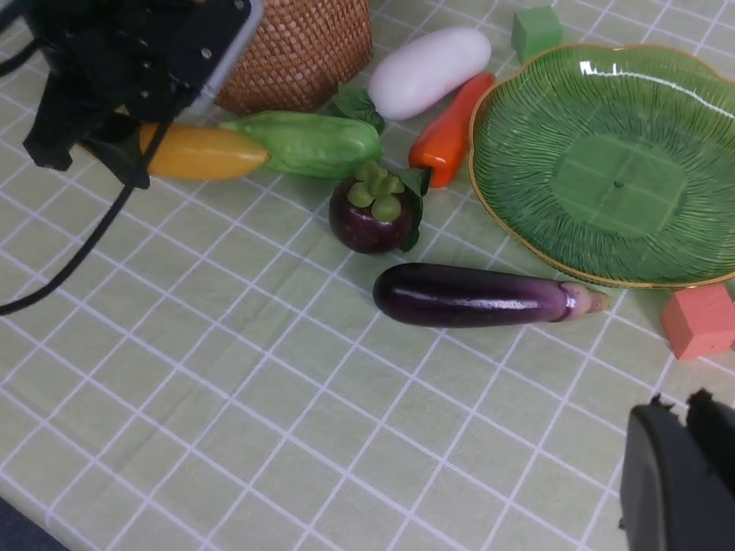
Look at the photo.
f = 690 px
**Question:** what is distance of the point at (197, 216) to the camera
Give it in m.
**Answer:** 0.57 meters

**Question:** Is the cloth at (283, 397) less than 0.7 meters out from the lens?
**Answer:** Yes

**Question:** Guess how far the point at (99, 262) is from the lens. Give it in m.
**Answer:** 0.55 meters

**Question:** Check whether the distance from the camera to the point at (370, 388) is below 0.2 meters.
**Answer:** No

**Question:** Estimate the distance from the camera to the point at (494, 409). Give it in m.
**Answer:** 0.46 meters

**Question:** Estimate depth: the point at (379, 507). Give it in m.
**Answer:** 0.43 meters

